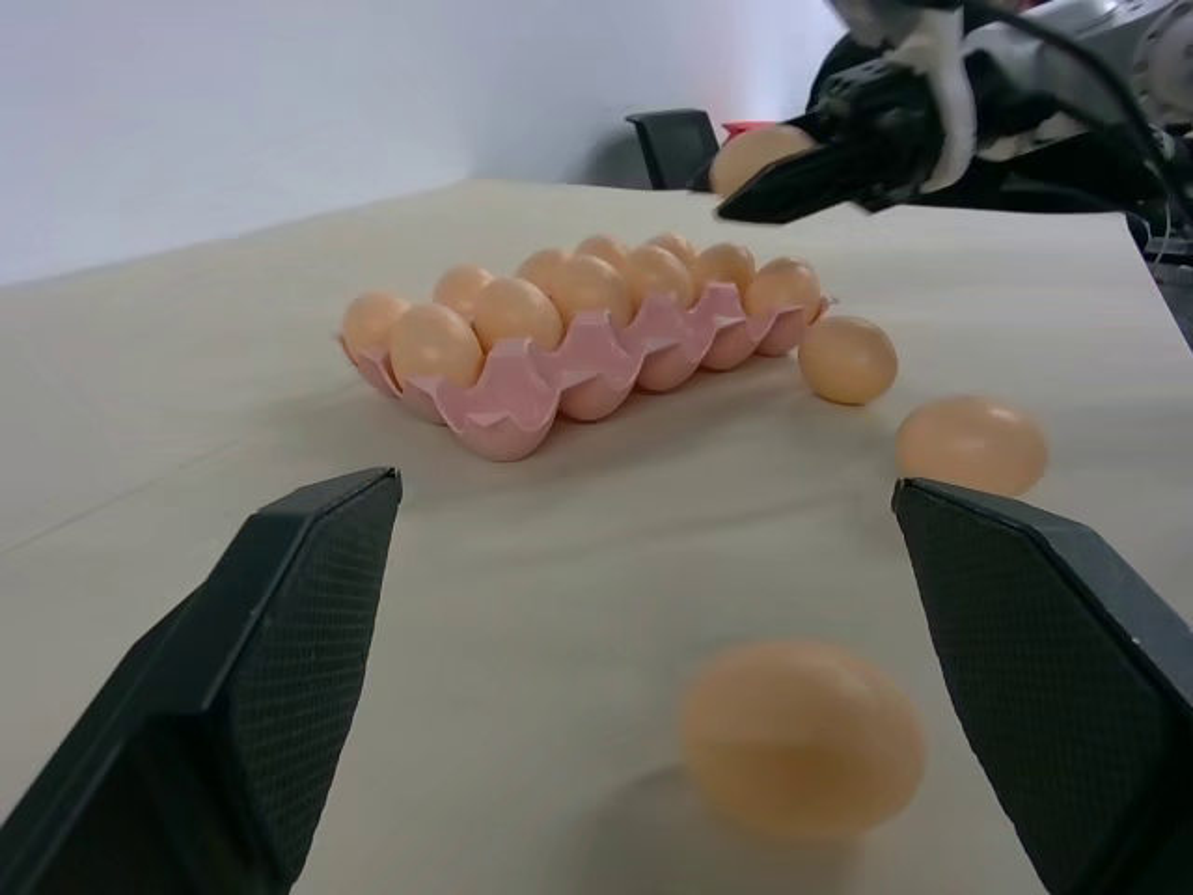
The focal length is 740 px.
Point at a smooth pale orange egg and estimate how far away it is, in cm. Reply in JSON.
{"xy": [515, 308], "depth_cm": 31.7}
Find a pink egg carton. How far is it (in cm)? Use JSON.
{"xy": [582, 381], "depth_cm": 29.9}
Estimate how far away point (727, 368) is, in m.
0.368
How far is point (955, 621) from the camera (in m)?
0.086
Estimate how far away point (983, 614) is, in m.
0.080
